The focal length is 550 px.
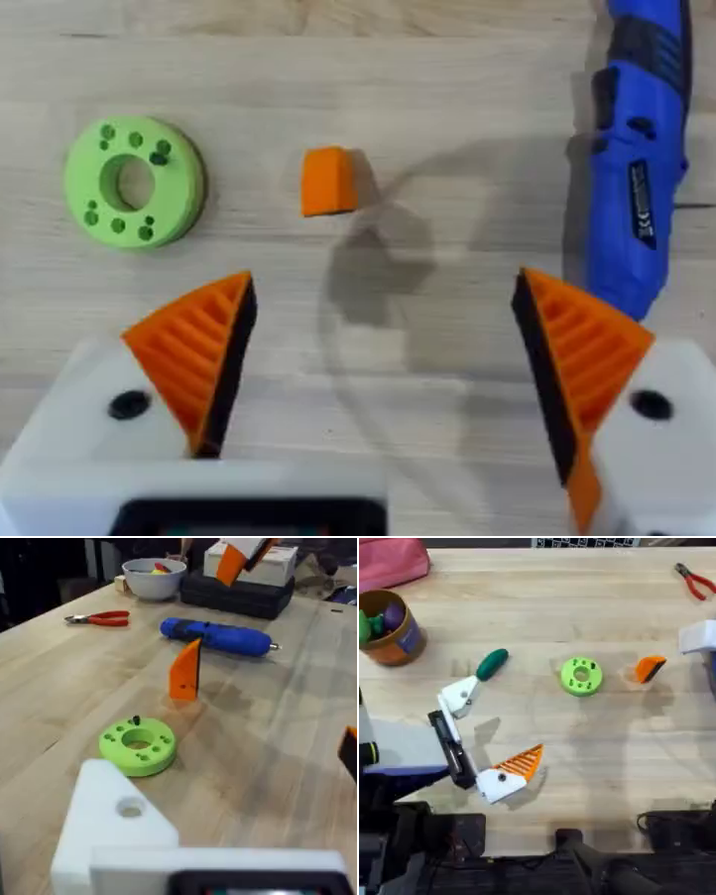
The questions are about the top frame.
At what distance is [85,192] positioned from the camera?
0.36 meters

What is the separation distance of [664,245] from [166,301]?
0.32m

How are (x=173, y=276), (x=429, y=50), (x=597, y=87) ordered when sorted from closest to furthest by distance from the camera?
(x=597, y=87)
(x=429, y=50)
(x=173, y=276)

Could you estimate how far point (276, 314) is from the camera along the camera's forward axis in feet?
1.25

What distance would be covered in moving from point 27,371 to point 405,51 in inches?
13.87

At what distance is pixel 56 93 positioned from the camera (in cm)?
38.1

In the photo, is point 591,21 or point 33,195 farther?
point 33,195

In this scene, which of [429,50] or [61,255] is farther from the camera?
[61,255]

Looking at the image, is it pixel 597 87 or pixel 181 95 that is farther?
pixel 181 95

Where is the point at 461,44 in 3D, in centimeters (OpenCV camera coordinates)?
(6.7, -14.4, 34.7)

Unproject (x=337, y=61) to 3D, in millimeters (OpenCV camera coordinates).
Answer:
(-13, -136, 357)

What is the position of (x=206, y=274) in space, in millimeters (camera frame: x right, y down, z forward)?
(-105, 5, 384)

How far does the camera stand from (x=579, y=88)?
1.120 ft

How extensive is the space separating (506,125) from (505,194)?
0.04 m

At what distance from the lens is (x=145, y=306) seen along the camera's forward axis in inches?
15.42

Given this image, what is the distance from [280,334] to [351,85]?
17.5 centimetres

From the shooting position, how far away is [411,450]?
0.38m

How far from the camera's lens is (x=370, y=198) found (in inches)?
14.35

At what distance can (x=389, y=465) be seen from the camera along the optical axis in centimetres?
38.5

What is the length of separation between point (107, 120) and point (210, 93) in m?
0.07

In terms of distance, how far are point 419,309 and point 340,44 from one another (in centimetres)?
18.2

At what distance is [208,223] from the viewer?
0.38 m

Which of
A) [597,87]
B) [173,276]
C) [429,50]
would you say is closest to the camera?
[597,87]
